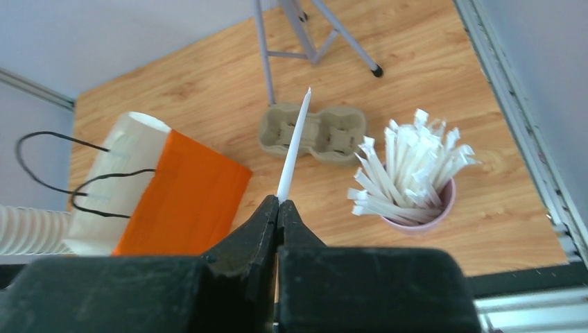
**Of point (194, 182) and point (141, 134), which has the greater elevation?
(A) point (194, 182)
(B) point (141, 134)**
(B)

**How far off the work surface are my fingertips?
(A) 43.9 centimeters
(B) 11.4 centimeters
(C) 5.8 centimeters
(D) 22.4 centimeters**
(A)

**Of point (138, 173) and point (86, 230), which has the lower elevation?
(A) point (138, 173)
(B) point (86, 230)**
(A)

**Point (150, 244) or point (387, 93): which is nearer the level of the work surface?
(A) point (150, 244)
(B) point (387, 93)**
(B)

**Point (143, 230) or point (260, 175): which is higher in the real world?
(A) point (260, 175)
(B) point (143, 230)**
(B)

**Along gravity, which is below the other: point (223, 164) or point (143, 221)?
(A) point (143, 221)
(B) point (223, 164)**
(B)

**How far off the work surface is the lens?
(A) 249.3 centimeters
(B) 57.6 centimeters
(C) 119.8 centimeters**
(B)

